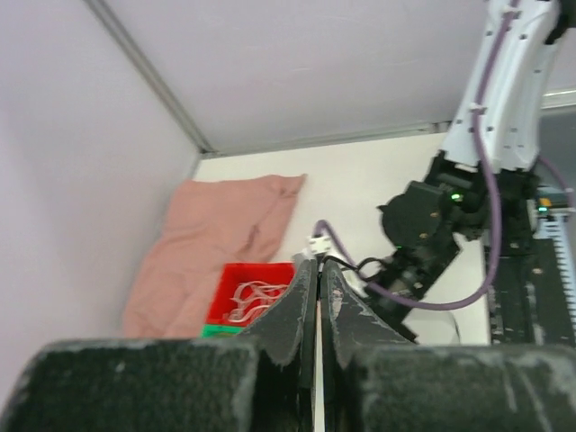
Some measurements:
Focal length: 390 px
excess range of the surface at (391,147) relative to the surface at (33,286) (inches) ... 6
